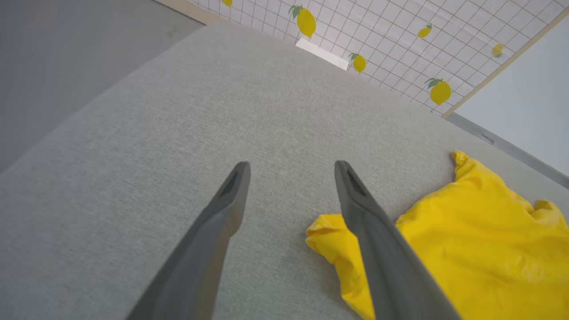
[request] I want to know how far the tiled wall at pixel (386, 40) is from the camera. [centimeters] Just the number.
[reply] 76.0
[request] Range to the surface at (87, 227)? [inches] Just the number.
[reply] 6.6
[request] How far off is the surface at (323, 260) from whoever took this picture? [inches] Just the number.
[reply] 7.7
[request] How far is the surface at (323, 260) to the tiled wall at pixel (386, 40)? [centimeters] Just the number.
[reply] 82.2
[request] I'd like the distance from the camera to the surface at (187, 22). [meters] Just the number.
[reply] 0.916
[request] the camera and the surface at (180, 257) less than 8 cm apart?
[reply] Yes.
